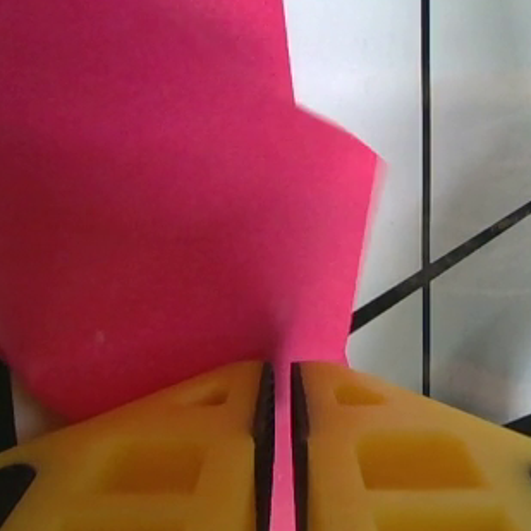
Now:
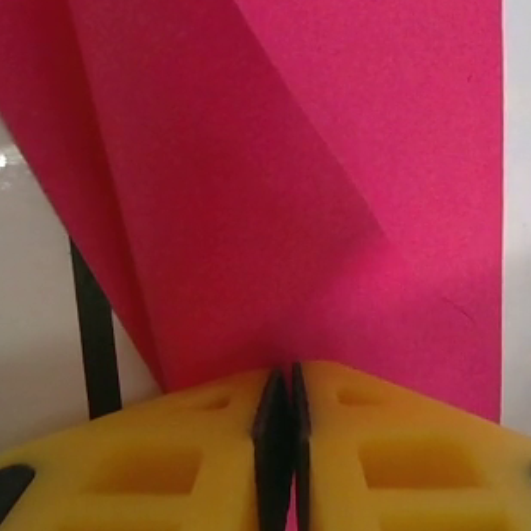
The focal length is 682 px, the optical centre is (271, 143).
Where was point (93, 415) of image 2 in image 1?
on the gripper
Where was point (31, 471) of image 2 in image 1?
on the gripper
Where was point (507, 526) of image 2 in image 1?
on the gripper
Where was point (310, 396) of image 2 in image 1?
on the gripper
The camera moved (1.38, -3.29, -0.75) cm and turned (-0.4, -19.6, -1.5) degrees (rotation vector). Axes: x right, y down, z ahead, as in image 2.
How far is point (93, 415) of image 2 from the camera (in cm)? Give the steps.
Same point in image 1: it moves with the camera, so can't triangulate
Depth by eye ≈ 8.0 cm
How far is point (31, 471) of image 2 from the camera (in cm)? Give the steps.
Same point in image 1: it moves with the camera, so can't triangulate
Depth by eye ≈ 6.3 cm
